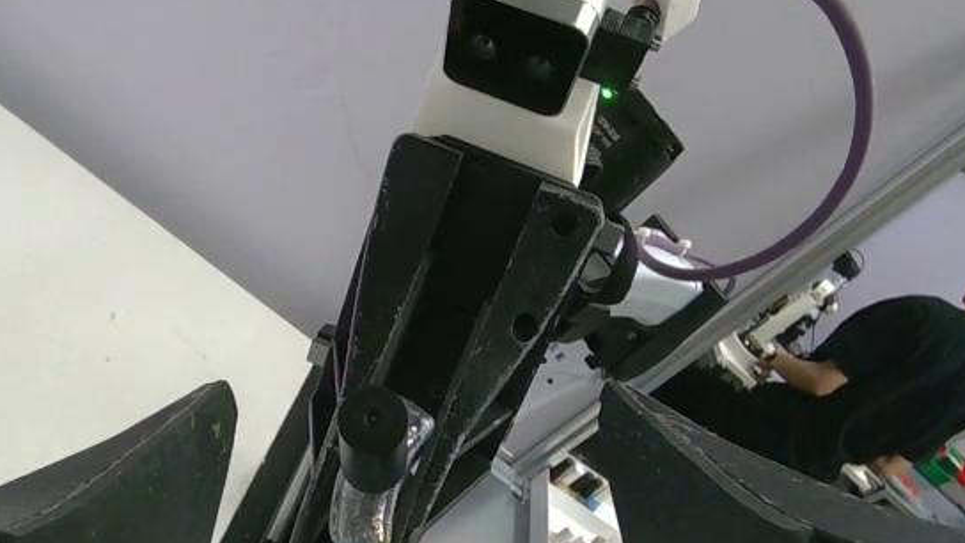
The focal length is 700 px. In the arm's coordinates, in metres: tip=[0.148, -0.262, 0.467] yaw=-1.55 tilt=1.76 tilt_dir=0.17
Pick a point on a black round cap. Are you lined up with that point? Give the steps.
Black round cap: at (373, 416)
Where the gripper would land if lowered straight down: (394, 415)
Offset right in the picture ≈ -0.004 m
Offset up in the picture ≈ -0.001 m
Picture right, in the arm's axes = (cos(yaw), sin(yaw)) = (cos(-1.55), sin(-1.55)) = (0.021, -1.000)
Picture up, in the arm's axes = (-sin(yaw), cos(yaw)) = (1.000, 0.021)
Move = offset right × picture right + offset up × picture up = -0.004 × (0.021, -1.000) + (-0.001) × (1.000, 0.021) = (-0.001, 0.004) m
Goal = tip + move = (0.148, -0.262) + (-0.001, 0.004) = (0.147, -0.258) m
Length of the move = √((-0.001)² + 0.004²) = 0.004 m
Lined up (within 0.02 m)? 0.004 < 0.02, so yes
